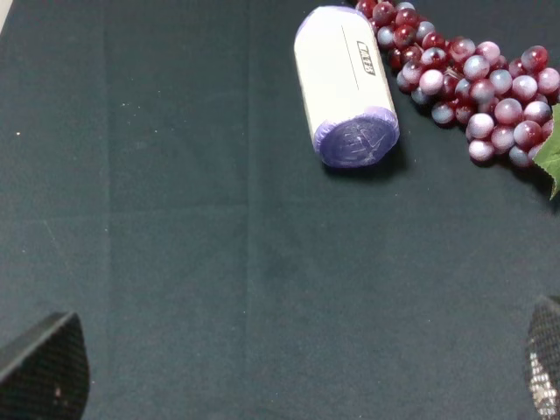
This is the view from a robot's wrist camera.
The straight-line distance between the grapes at pixel [472, 83] and the canister at pixel [343, 83] is four inches.
The distance from the camera to the canister at pixel [343, 83] is fifteen inches.
Of pixel [181, 119] and pixel [420, 314], the camera is farther from pixel [181, 119].
The grapes at pixel [472, 83] appears at a camera distance of sixteen inches.
